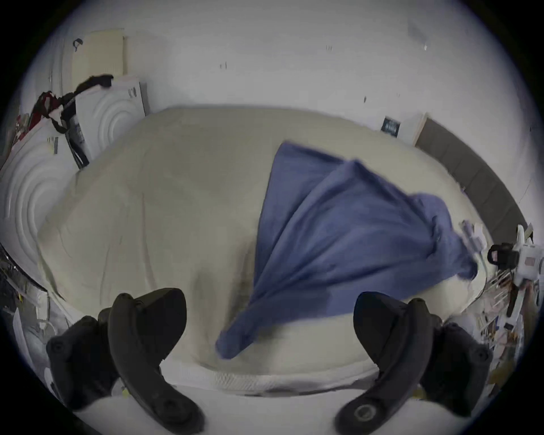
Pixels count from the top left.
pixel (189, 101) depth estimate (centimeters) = 83.1
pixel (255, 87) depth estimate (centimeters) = 80.1
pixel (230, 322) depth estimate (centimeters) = 15.3
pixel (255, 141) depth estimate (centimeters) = 41.8
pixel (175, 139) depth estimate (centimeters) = 41.4
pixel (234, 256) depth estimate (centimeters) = 20.5
